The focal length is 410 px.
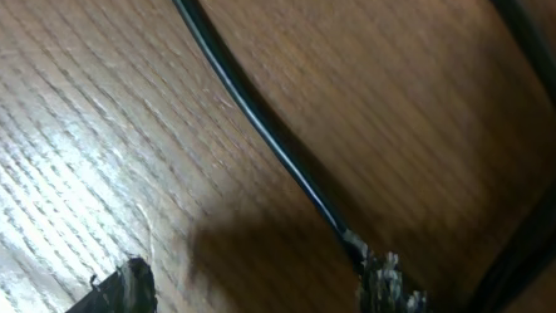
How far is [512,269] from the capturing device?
0.113 metres

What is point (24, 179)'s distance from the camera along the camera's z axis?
0.110m

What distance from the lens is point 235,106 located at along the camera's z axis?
111 mm

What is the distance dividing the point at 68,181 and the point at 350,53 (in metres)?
0.086

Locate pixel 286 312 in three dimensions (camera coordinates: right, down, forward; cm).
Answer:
(0.2, 4.3, 11.4)

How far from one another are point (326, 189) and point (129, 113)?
0.190ft

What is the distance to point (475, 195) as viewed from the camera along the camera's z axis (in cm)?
11.4

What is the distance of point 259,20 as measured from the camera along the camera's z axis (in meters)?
0.110

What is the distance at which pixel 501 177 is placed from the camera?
114mm

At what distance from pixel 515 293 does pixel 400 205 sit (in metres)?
0.038

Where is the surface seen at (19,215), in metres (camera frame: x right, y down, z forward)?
(-0.074, 0.017, 0.110)

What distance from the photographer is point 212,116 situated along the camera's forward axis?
11.1cm

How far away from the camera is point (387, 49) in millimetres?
111

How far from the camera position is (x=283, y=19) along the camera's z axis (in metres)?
0.110

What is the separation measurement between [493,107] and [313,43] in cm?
5.1

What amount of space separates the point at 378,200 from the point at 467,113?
33 millimetres

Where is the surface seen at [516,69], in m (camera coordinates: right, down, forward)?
(0.063, -0.023, 0.113)

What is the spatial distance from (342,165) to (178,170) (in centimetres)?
4.5
